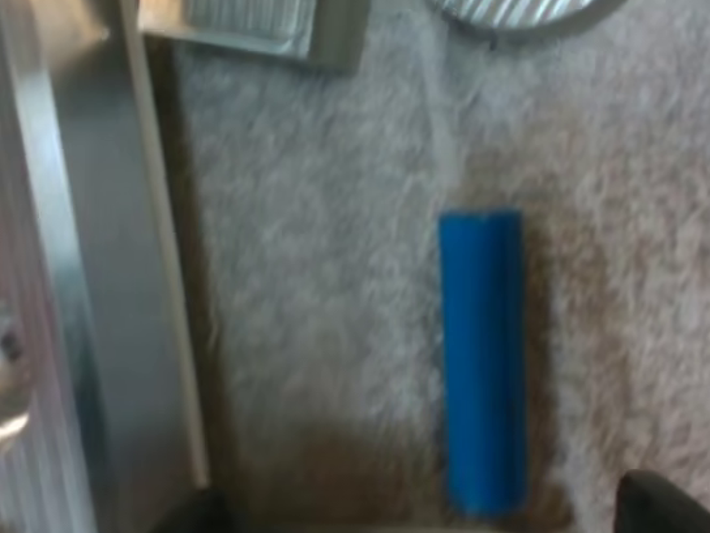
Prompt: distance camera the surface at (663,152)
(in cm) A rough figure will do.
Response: 16

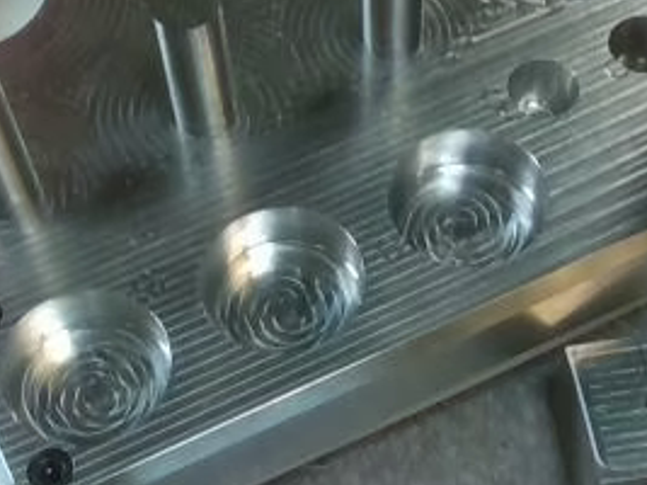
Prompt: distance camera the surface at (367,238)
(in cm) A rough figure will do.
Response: 37

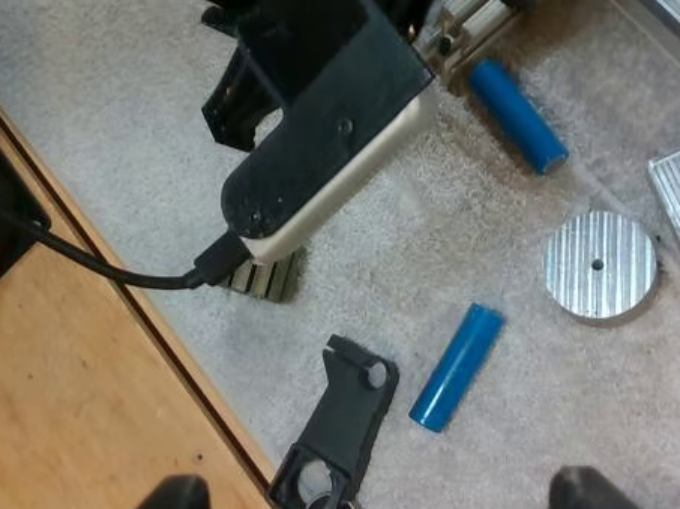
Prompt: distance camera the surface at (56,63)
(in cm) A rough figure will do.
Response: 59

